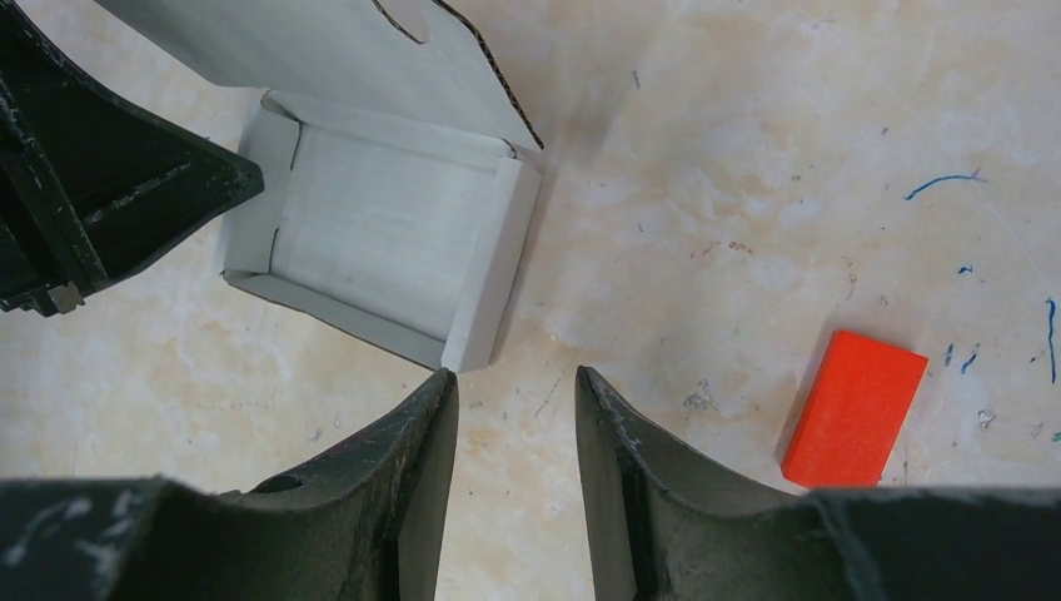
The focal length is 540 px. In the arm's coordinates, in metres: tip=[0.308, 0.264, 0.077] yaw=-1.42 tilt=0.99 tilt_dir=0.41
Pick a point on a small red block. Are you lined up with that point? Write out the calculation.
Small red block: at (855, 408)
Going straight down, the gripper lands at: (576, 369)
Error right in the picture ≈ 0.091 m
Error up in the picture ≈ -0.009 m
Picture right, in the arm's axes = (cos(yaw), sin(yaw)) = (cos(-1.42), sin(-1.42)) = (0.150, -0.989)
Picture up, in the arm's axes = (-sin(yaw), cos(yaw)) = (0.989, 0.150)
Move = error right × picture right + error up × picture up = 0.091 × (0.150, -0.989) + (-0.009) × (0.989, 0.150) = (0.005, -0.091) m
New position = tip + move = (0.308, 0.264) + (0.005, -0.091) = (0.313, 0.173) m
Distance to move = √(0.005² + (-0.091)²) = 0.091 m
Lined up (within 0.02 m)? 0.091 ≥ 0.02, so no
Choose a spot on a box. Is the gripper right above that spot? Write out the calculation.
Box: at (375, 226)
Going straight down, the gripper lands at: (576, 369)
Error right in the picture ≈ -0.090 m
Error up in the picture ≈ 0.061 m
Picture right, in the arm's axes = (cos(yaw), sin(yaw)) = (cos(-1.42), sin(-1.42)) = (0.150, -0.989)
Picture up, in the arm's axes = (-sin(yaw), cos(yaw)) = (0.989, 0.150)
Move = error right × picture right + error up × picture up = -0.090 × (0.150, -0.989) + 0.061 × (0.989, 0.150) = (0.047, 0.098) m
New position = tip + move = (0.308, 0.264) + (0.047, 0.098) = (0.355, 0.362) m
Distance to move = √(0.047² + 0.098²) = 0.109 m
Lined up (within 0.02 m)? 0.109 ≥ 0.02, so no
